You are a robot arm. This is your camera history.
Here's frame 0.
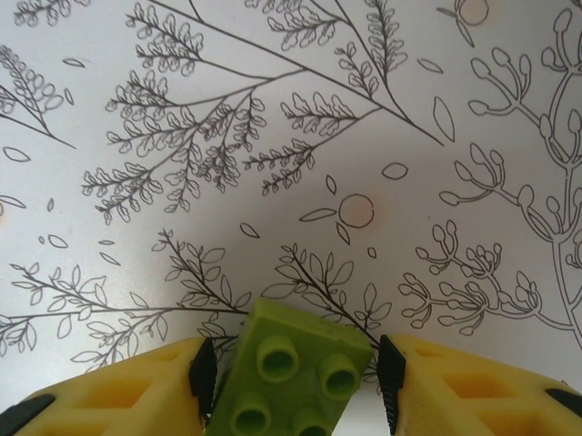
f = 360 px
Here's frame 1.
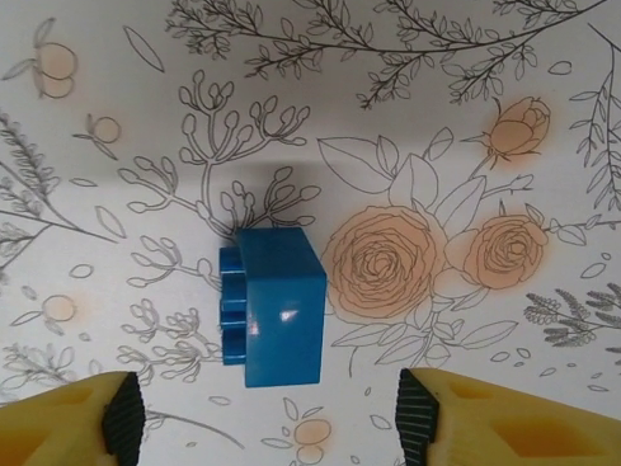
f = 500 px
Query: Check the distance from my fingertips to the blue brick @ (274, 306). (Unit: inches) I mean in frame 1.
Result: 1 in.
